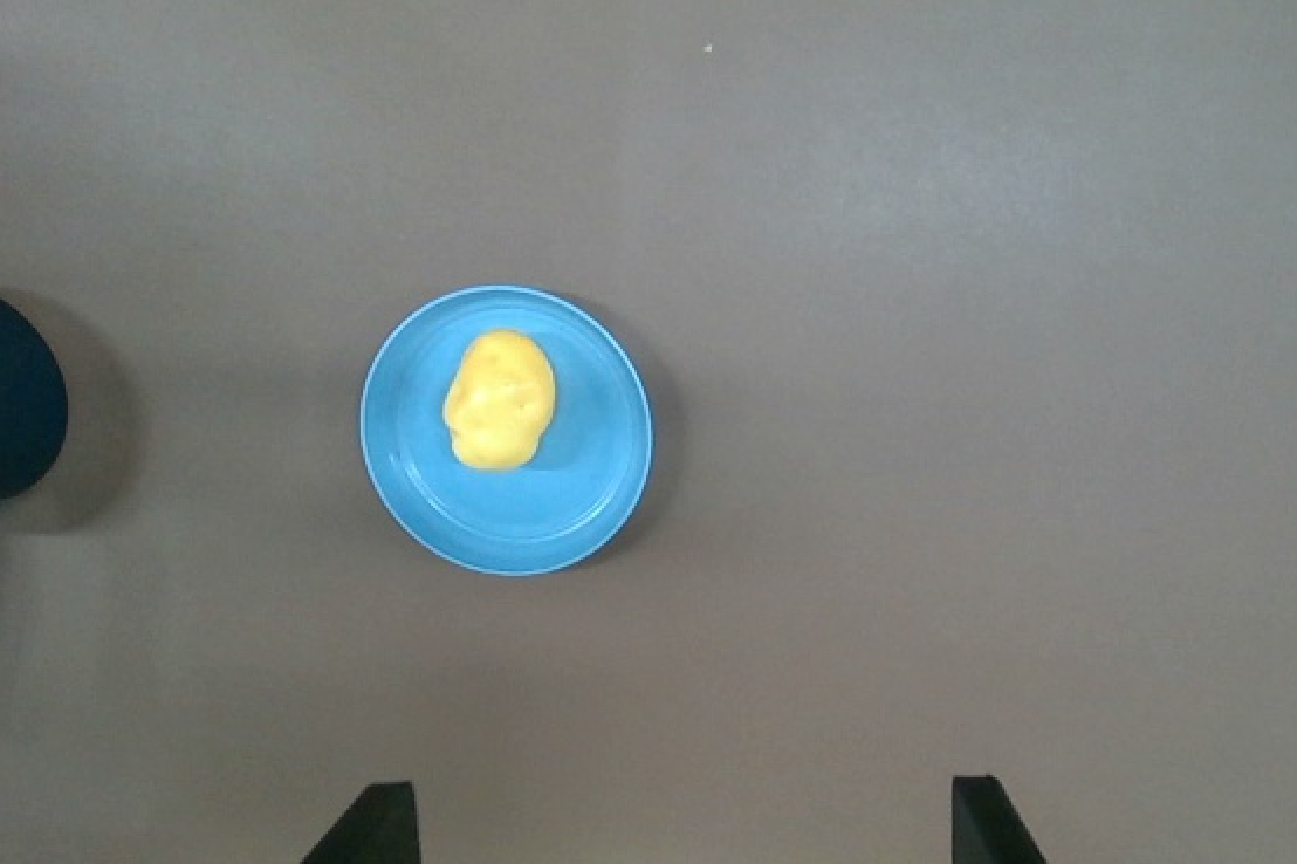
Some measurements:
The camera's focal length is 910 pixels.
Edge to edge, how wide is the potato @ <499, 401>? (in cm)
Roughly 6.7 cm
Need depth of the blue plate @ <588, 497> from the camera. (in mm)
Roughly 631 mm
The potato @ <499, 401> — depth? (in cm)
Roughly 57.6 cm
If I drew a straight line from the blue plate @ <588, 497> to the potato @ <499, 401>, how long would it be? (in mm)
Roughly 96 mm
